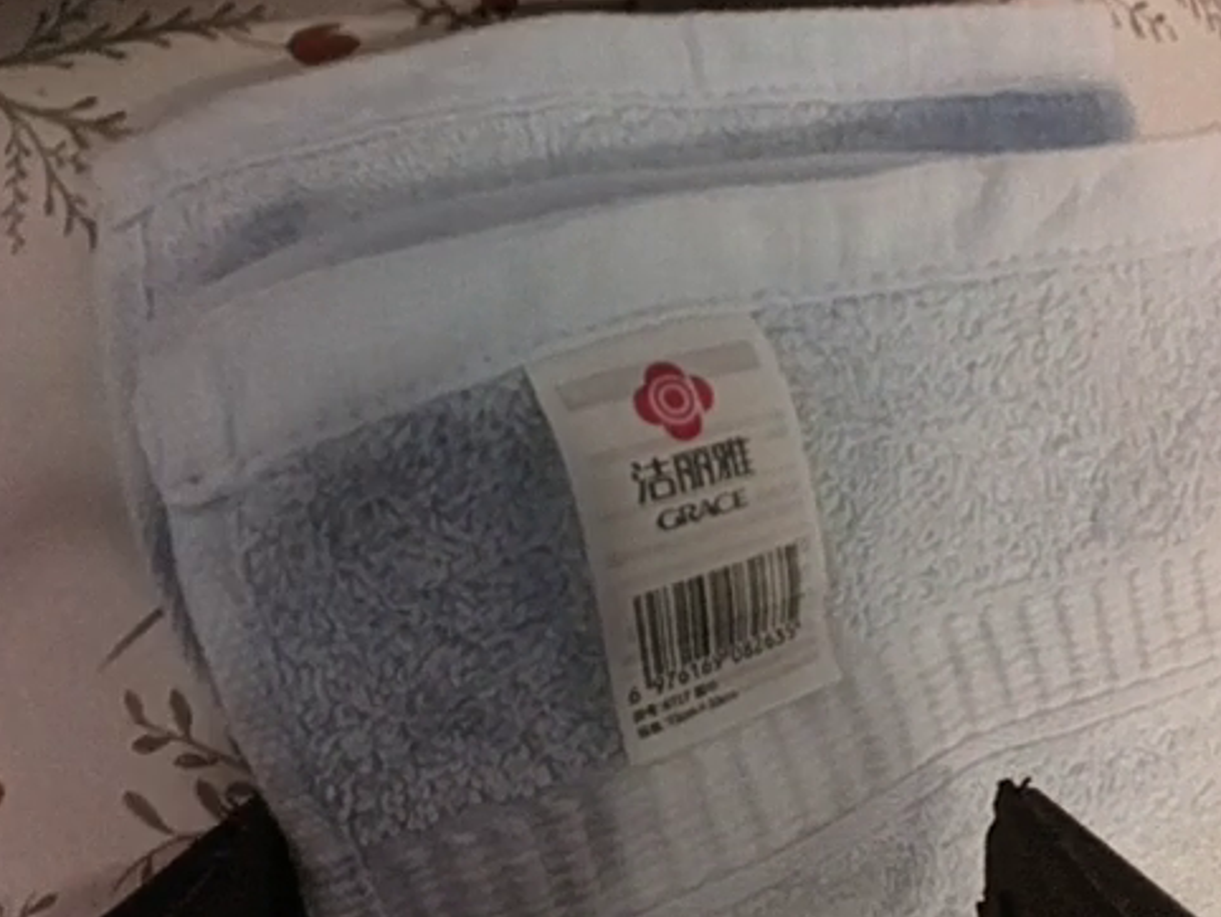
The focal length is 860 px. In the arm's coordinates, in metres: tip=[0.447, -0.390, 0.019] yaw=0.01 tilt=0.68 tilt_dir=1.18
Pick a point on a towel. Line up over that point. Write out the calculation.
Towel: at (999, 295)
Spot straight below the gripper: (648, 844)
Error right in the image ≈ 0.049 m
Error up in the image ≈ 0.070 m
Image right, in the arm's axes = (cos(yaw), sin(yaw)) = (cos(0.01), sin(0.01)) = (1.000, 0.010)
Image up, in the arm's axes = (-sin(yaw), cos(yaw)) = (-0.010, 1.000)
Move = error right * image right + error up * image up = 0.049 * (1.000, 0.010) + 0.070 * (-0.010, 1.000) = (0.048, 0.070) m
Target = tip + move = (0.447, -0.390) + (0.048, 0.070) = (0.495, -0.320) m
Length of the move = sqrt(0.048^2 + 0.070^2) = 0.085 m
Lined up before the move (within 0.02 m)? 0.085 >= 0.02, so no
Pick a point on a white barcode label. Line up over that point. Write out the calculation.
White barcode label: at (672, 414)
Spot straight below the gripper: (648, 844)
Error right in the image ≈ 0.001 m
Error up in the image ≈ 0.051 m
Image right, in the arm's axes = (cos(yaw), sin(yaw)) = (cos(0.01), sin(0.01)) = (1.000, 0.010)
Image up, in the arm's axes = (-sin(yaw), cos(yaw)) = (-0.010, 1.000)
Move = error right * image right + error up * image up = 0.001 * (1.000, 0.010) + 0.051 * (-0.010, 1.000) = (0.000, 0.051) m
Target = tip + move = (0.447, -0.390) + (0.000, 0.051) = (0.447, -0.339) m
Length of the move = sqrt(0.000^2 + 0.051^2) = 0.051 m
Lined up before the move (within 0.02 m)? 0.051 >= 0.02, so no
